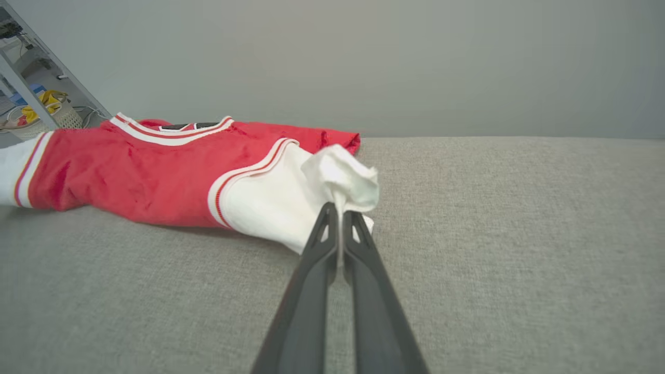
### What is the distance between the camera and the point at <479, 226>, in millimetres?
177 mm.

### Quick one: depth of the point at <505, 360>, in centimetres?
12.5 cm, roughly.

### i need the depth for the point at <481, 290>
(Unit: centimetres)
Around 14.9 cm.

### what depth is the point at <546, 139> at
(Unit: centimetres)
Roughly 23.6 cm.

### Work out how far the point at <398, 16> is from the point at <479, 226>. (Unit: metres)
Estimated: 0.295 m.

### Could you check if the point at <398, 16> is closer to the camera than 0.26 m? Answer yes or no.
no

